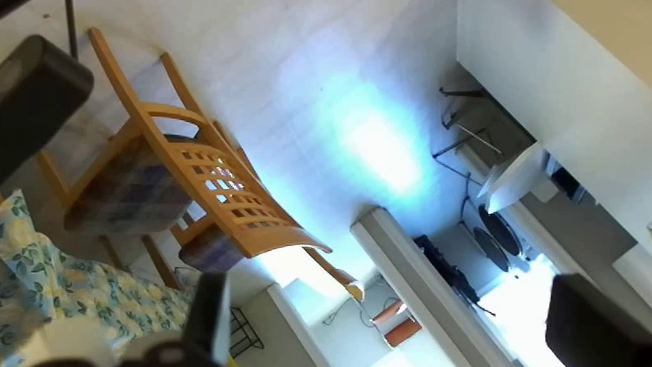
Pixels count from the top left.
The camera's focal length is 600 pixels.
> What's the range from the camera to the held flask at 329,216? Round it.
I can't tell, because I don't see any held flask.
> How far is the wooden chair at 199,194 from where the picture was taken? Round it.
6 ft
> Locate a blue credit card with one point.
The camera can't see the blue credit card from here.
